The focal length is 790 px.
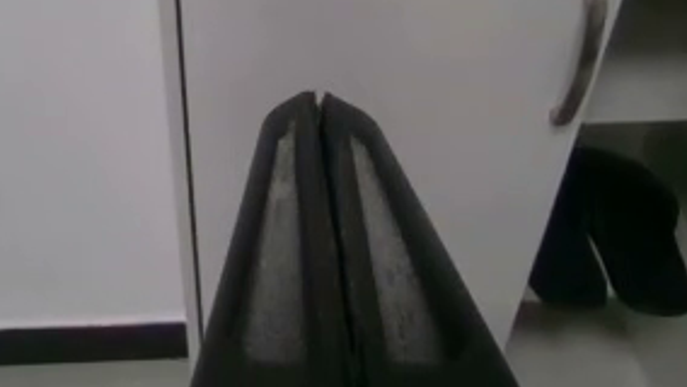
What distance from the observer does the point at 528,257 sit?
58.7 centimetres

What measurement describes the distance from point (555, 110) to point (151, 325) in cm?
66.9

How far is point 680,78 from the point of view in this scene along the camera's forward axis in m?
0.64

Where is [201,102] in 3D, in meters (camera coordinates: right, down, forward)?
(-0.080, -0.051, 0.438)

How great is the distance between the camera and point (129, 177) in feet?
2.74

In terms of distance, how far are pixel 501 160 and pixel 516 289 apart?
135 mm

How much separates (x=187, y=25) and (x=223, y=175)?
0.11m

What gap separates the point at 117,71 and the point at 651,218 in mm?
537

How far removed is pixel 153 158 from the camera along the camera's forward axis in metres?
0.82

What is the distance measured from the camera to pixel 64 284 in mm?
937

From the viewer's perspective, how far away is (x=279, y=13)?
16.15 inches

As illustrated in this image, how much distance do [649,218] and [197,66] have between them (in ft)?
1.79

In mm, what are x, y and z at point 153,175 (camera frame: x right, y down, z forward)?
(-204, -19, 828)

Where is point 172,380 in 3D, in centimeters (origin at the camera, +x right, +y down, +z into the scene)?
(-22.4, 24.3, 102.4)

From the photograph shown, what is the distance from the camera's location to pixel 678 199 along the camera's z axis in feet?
2.79

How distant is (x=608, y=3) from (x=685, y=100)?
0.21m

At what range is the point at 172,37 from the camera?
401 millimetres

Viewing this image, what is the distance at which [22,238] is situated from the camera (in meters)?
0.88
